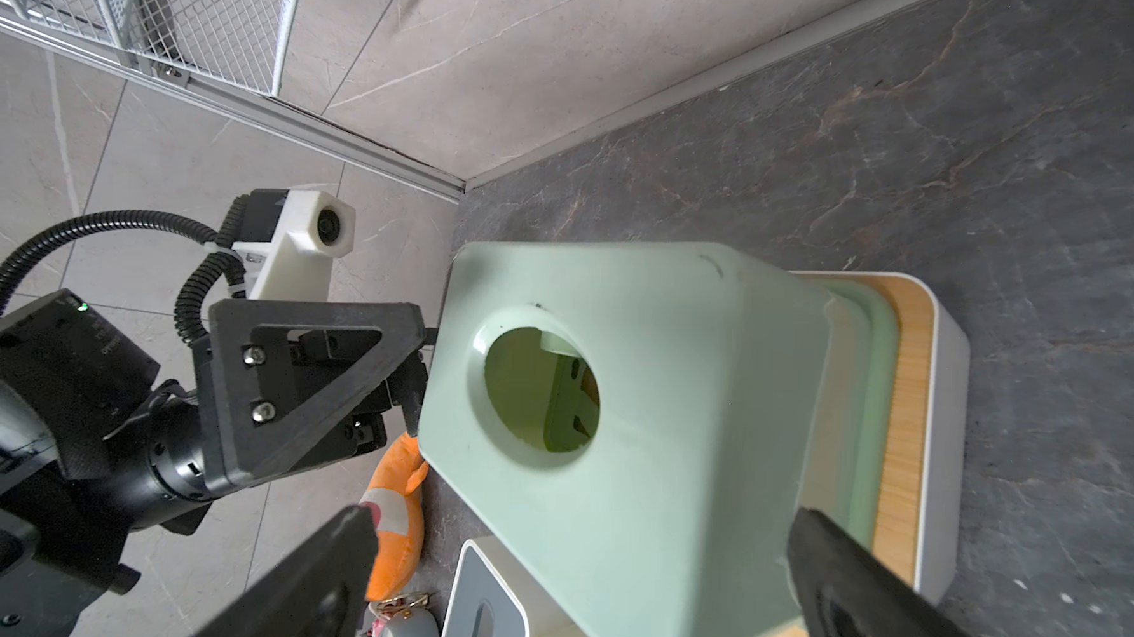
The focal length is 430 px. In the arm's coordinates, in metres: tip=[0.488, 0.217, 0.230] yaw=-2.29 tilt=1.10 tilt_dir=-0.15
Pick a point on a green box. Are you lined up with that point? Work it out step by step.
Green box: pixel (660, 430)
Where the gripper would land if it went straight down: (653, 520)
Error right in the picture: about 0.004 m
Error up in the picture: about 0.021 m
Picture right, in the arm's axes = (cos(yaw), sin(yaw)) = (cos(-2.29), sin(-2.29)) = (-0.659, -0.752)
Picture up, in the arm's axes = (-sin(yaw), cos(yaw)) = (0.752, -0.659)
Move = error right * picture right + error up * picture up = 0.004 * (-0.659, -0.752) + 0.021 * (0.752, -0.659) = (0.013, -0.017) m
New position = tip + move = (0.488, 0.217) + (0.013, -0.017) = (0.501, 0.200) m
Distance to move = sqrt(0.013^2 + (-0.017)^2) = 0.021 m
Lined up (within 0.02 m)? 0.021 >= 0.02, so no
